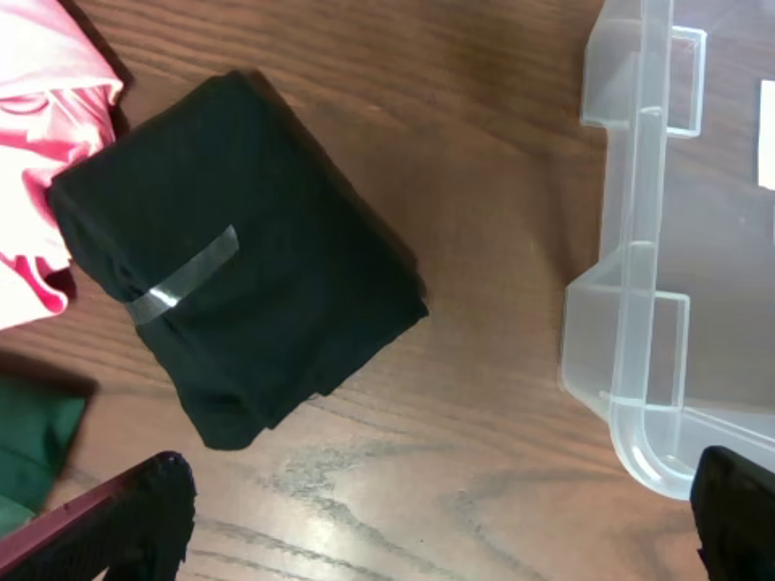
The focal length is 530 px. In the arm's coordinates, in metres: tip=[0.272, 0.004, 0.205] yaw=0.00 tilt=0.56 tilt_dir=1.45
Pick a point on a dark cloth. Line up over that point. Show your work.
Dark cloth: at (307, 300)
Going straight down, the gripper lands at: (402, 386)
Error right in the image ≈ -0.050 m
Error up in the image ≈ 0.046 m
Image right, in the arm's axes = (cos(yaw), sin(yaw)) = (cos(0.00), sin(0.00)) = (1.000, 0.000)
Image up, in the arm's axes = (-sin(yaw), cos(yaw)) = (0.000, 1.000)
Move = error right × image right + error up × image up = -0.050 × (1.000, 0.000) + 0.046 × (0.000, 1.000) = (-0.050, 0.046) m
New position = tip + move = (0.272, 0.004) + (-0.050, 0.046) = (0.222, 0.050) m
Length of the move = √((-0.050)² + 0.046²) = 0.068 m
Already lined up (within 0.02 m)? 0.068 ≥ 0.02, so no
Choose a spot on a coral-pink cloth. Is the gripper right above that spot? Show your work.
Coral-pink cloth: at (16, 87)
Going straight down, the gripper lands at: (402, 386)
Error right in the image ≈ -0.206 m
Error up in the image ≈ 0.155 m
Image right, in the arm's axes = (cos(yaw), sin(yaw)) = (cos(0.00), sin(0.00)) = (1.000, 0.000)
Image up, in the arm's axes = (-sin(yaw), cos(yaw)) = (0.000, 1.000)
Move = error right × image right + error up × image up = -0.206 × (1.000, 0.000) + 0.155 × (0.000, 1.000) = (-0.206, 0.155) m
New position = tip + move = (0.272, 0.004) + (-0.206, 0.155) = (0.066, 0.159) m
Length of the move = √((-0.206)² + 0.155²) = 0.258 m
Lined up (within 0.02 m)? 0.258 ≥ 0.02, so no
